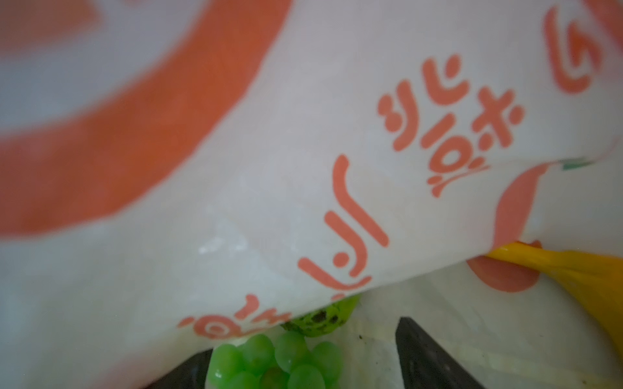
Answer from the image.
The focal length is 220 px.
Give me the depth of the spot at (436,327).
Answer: 14 cm
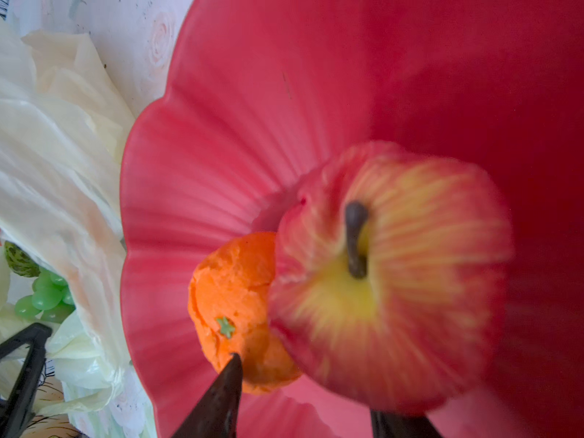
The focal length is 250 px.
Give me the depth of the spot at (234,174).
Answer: 14 cm
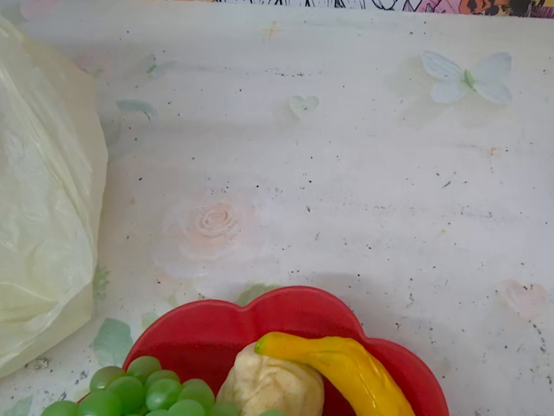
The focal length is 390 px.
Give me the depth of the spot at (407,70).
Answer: 45 cm
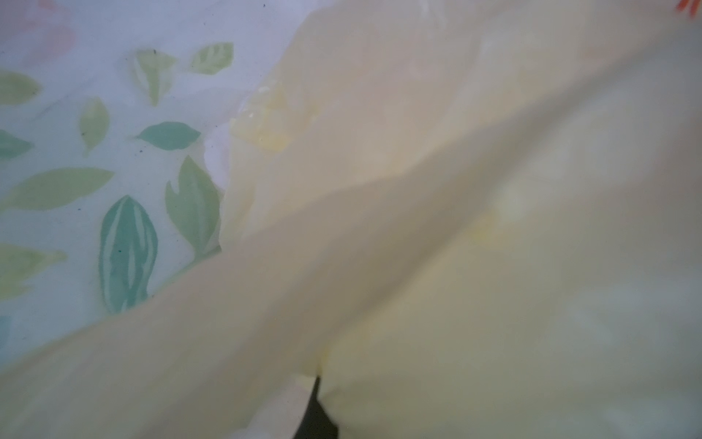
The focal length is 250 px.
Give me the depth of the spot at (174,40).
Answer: 15 cm
